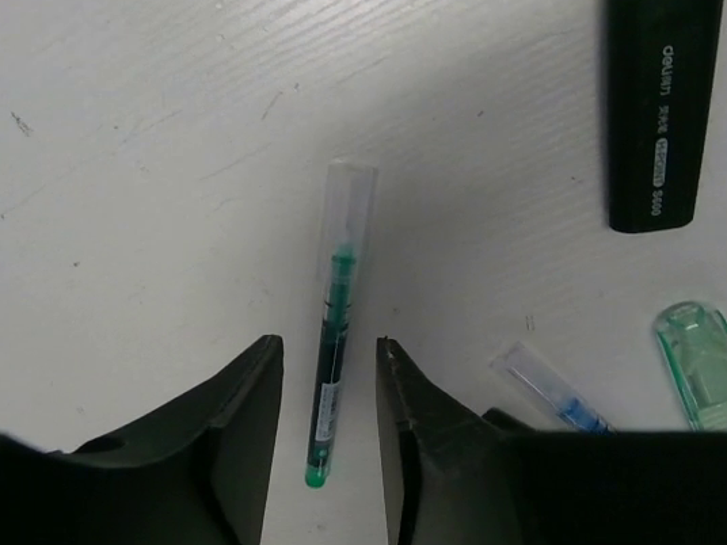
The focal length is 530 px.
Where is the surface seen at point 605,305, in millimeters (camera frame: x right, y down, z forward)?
(85, 12, 188)

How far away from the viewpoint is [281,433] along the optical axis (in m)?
0.229

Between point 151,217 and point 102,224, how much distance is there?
2.0 centimetres

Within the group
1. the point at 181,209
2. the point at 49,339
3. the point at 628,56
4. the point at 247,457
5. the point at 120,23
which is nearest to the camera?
the point at 247,457

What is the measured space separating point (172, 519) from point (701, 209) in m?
0.178

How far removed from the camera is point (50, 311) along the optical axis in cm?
21.5

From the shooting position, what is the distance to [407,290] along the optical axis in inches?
7.64

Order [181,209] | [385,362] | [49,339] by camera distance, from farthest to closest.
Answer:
1. [49,339]
2. [181,209]
3. [385,362]

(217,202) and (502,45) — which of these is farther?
(217,202)

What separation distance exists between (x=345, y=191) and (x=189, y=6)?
7.4 centimetres

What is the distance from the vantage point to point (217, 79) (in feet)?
0.556

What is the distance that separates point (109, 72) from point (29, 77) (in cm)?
2.9

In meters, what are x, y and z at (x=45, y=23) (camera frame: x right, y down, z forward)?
(-0.102, -0.080, 0.167)

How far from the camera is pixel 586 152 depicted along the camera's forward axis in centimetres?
16.8

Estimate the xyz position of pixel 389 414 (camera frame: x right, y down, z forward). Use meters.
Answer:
(0.004, 0.024, 0.090)

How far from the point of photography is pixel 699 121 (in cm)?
14.9

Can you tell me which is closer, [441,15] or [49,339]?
[441,15]

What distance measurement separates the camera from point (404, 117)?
169 millimetres

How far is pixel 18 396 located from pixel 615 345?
0.840 ft

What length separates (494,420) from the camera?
0.206m

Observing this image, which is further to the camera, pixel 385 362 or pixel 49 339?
pixel 49 339

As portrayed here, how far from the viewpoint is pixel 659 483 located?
32 mm

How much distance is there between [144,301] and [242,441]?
13.5 centimetres
